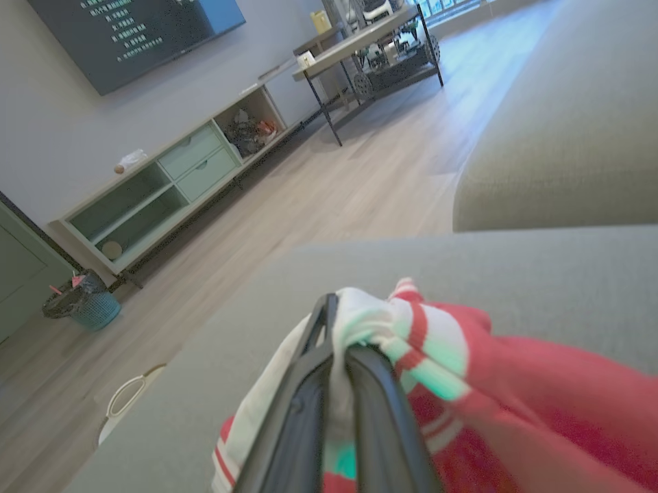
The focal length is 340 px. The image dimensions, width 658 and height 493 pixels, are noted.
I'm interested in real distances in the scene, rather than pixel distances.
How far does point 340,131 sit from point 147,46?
1.140 metres

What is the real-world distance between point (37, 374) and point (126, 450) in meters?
1.766

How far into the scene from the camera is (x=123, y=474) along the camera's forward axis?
0.301 metres

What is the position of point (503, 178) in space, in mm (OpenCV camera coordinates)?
(219, -85, 419)

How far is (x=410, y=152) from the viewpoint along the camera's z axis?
135.4cm

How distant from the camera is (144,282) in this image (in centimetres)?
178.9

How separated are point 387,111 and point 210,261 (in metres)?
1.242

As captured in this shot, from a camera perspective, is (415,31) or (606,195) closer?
(606,195)

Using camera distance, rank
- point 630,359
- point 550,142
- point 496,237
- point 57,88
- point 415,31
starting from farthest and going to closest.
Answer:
1. point 415,31
2. point 57,88
3. point 550,142
4. point 496,237
5. point 630,359

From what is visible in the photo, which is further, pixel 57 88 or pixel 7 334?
pixel 7 334

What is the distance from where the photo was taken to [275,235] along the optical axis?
1403 mm

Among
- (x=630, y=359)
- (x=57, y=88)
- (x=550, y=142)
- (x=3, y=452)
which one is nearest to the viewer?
(x=630, y=359)

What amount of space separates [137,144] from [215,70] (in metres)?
0.682

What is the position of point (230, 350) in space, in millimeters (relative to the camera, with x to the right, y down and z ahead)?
(-103, 111, 363)

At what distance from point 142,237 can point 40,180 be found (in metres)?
0.527

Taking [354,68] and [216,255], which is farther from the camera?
[354,68]

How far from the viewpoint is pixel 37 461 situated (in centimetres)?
103.8

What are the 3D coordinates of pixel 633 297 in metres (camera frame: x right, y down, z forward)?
(0.182, 0.031, 0.194)

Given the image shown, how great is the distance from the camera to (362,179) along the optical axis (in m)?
1.403

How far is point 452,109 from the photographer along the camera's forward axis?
4.812 ft

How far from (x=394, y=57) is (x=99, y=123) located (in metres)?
1.756

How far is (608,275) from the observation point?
215 mm

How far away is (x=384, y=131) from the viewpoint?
5.540ft
